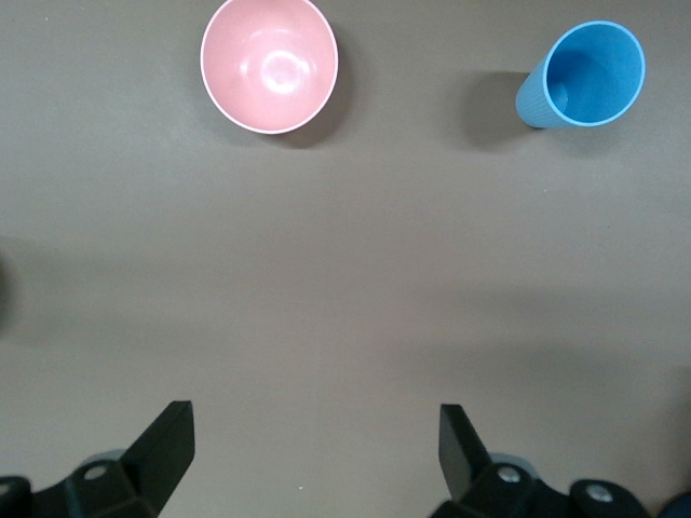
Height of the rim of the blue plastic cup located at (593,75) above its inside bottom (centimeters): 9.9
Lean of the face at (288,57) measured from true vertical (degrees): 80
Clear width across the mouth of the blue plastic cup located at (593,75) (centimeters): 7.8
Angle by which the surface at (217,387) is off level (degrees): 0
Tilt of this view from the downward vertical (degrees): 10
